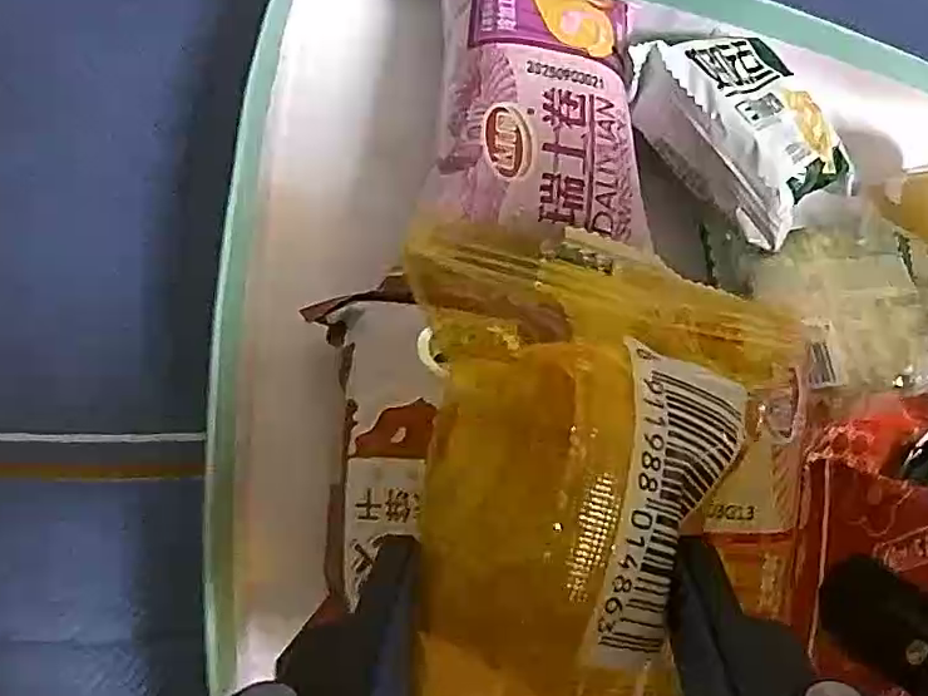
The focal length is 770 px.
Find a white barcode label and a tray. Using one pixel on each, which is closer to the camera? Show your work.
White barcode label: pixel (685, 408), depth ≈ 11.2 cm
Tray: pixel (344, 74), depth ≈ 19.2 cm
Comparison: 11.2 < 19.2
Closer to the camera: white barcode label
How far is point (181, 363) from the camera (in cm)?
16.1
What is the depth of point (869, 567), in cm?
15.0
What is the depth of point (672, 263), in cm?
20.2
